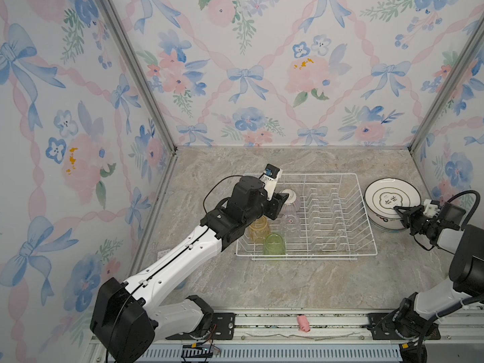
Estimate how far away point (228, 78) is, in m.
0.99
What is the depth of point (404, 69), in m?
0.96
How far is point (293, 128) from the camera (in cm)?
117.9
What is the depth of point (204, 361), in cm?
69.4
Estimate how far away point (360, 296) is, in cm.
81.3
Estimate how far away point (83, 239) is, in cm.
67.6
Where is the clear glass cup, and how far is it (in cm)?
(290, 223), 85.4 cm
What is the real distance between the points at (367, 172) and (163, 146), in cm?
96.4
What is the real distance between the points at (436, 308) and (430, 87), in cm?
83.2
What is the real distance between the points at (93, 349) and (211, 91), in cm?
93.8
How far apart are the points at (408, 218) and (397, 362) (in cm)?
41.8
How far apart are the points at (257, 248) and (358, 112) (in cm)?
72.6
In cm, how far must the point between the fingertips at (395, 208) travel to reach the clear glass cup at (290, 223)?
41.4
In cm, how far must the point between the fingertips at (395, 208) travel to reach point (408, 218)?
10.3
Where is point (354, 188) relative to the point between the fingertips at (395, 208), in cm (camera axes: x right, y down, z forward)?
-14.9, -7.1, 2.5
